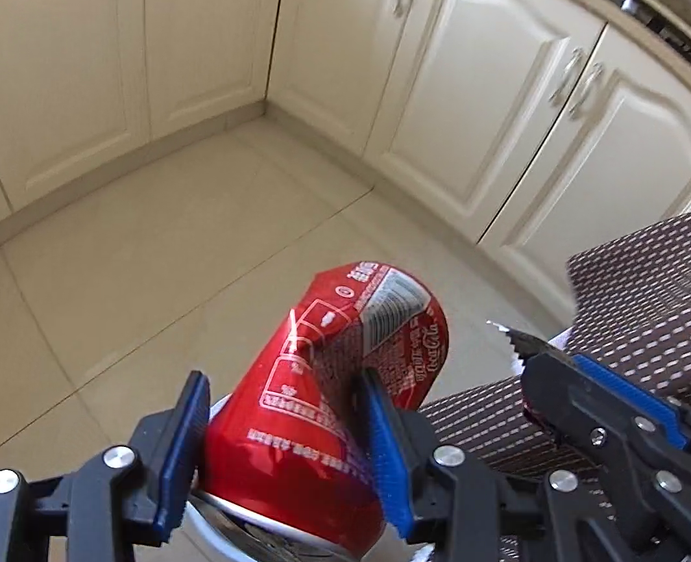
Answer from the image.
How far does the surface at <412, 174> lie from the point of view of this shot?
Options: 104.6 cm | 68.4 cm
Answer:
104.6 cm
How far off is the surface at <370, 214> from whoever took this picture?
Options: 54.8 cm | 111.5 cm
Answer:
111.5 cm
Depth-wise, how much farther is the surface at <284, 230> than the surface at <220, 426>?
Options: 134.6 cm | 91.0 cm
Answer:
91.0 cm
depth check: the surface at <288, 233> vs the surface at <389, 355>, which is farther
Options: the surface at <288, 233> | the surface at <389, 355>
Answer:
the surface at <288, 233>
